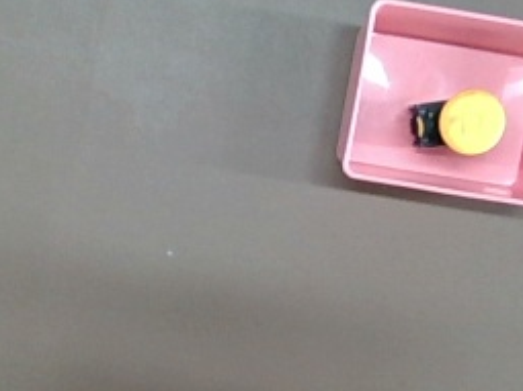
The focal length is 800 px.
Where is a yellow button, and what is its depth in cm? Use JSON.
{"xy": [472, 119], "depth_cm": 46.7}
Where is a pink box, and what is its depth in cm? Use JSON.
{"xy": [421, 54], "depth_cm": 54.7}
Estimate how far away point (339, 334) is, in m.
0.576
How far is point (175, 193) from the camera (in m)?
0.561
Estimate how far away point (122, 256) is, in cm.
56.8
